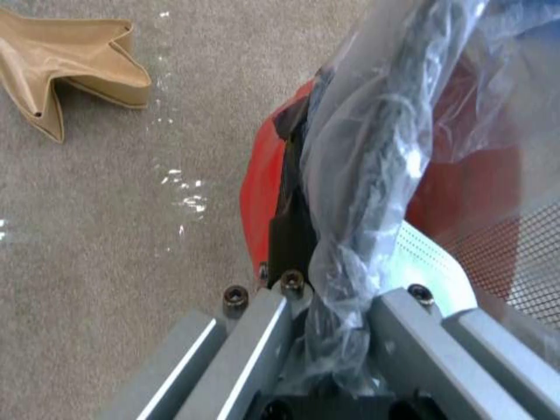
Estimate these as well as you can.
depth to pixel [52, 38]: 0.289 meters
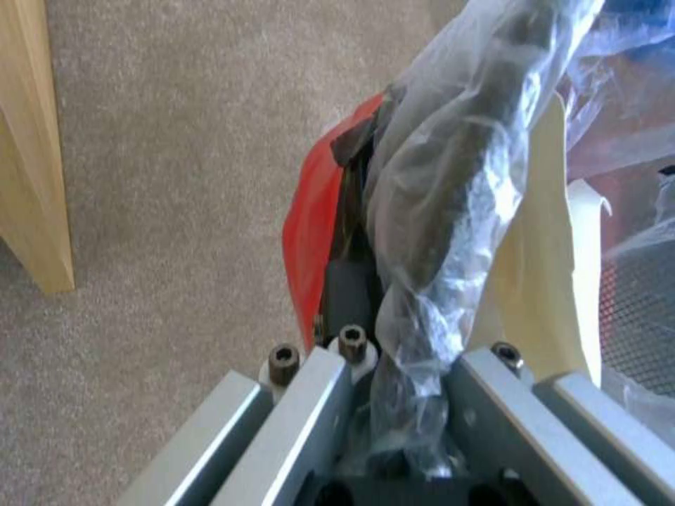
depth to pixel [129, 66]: 0.387 meters
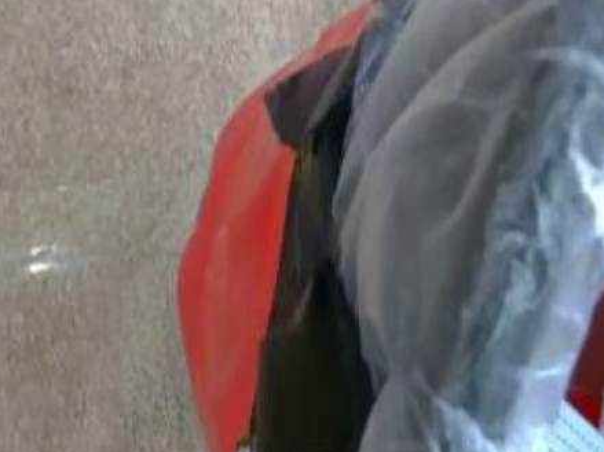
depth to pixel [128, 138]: 0.420 meters
